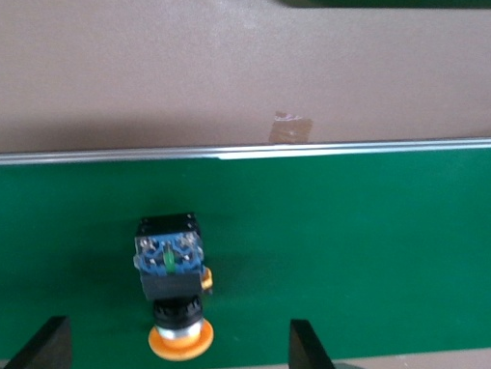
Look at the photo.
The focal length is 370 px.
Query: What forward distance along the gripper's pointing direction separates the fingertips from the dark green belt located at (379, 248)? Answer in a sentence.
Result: The remaining forward travel before the fingers are even with the dark green belt located at (379, 248) is 6.9 cm.
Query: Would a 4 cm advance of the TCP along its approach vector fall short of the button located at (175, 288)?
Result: no
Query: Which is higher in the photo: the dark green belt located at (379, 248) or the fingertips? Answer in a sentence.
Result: In the photo, the dark green belt located at (379, 248) appears higher than the fingertips.
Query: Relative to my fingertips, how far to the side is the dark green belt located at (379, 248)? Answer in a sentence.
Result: The off-center distance of the dark green belt located at (379, 248) from the gripper centerline is 11.9 cm to the right.
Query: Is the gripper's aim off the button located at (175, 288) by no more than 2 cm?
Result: yes
